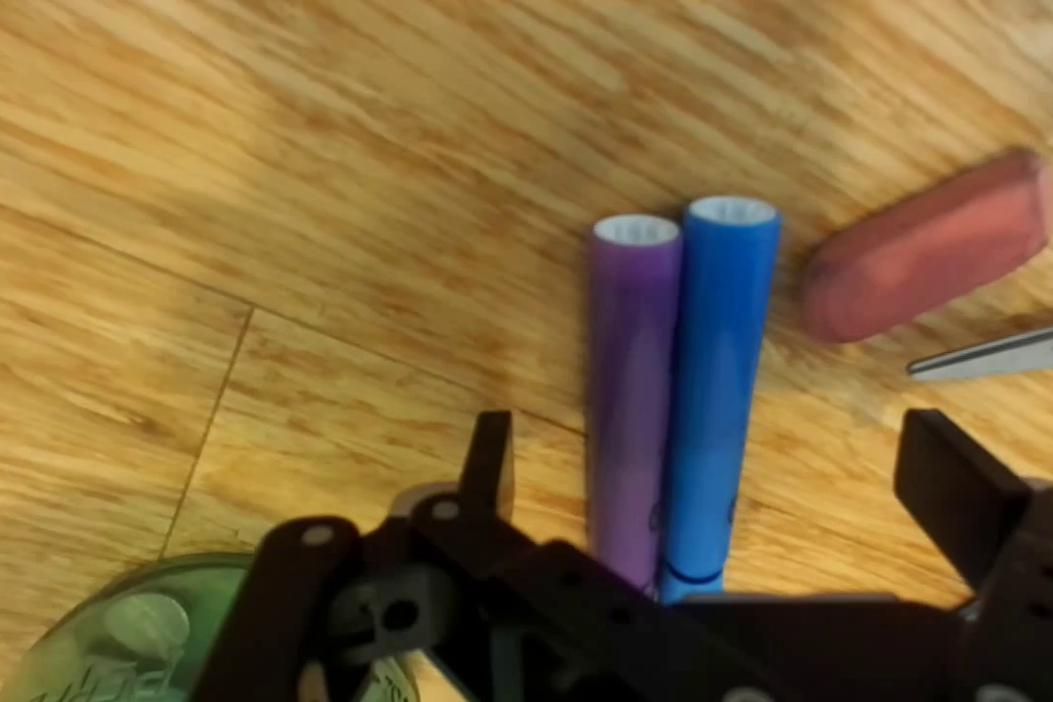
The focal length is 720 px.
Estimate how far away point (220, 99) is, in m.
0.126
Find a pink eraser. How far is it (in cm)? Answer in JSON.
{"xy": [932, 244], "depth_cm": 13.9}
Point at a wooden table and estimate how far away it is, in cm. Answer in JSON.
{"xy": [186, 118], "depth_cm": 12.7}
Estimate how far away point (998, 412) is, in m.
0.177
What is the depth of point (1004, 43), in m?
0.135
